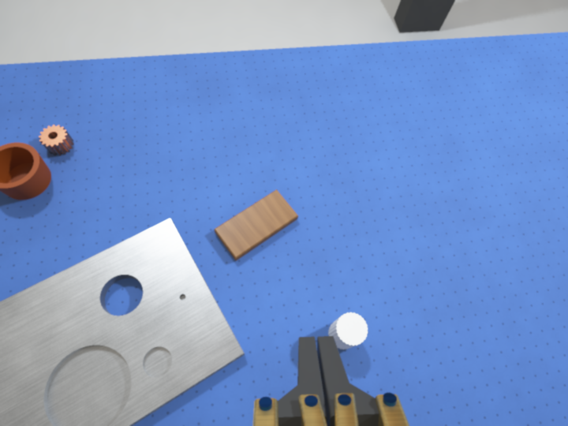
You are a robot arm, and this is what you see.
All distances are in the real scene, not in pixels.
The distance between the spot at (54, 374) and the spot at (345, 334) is 19.3 cm.
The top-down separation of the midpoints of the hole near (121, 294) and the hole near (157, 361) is 5.4 cm.
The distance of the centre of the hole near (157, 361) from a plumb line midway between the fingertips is 9.0 cm.
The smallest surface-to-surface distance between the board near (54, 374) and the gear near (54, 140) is 10.1 cm.
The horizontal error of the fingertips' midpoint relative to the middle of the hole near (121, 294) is 13.0 cm.
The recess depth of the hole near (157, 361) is 0.3 cm.
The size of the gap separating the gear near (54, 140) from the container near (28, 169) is 0.9 cm.
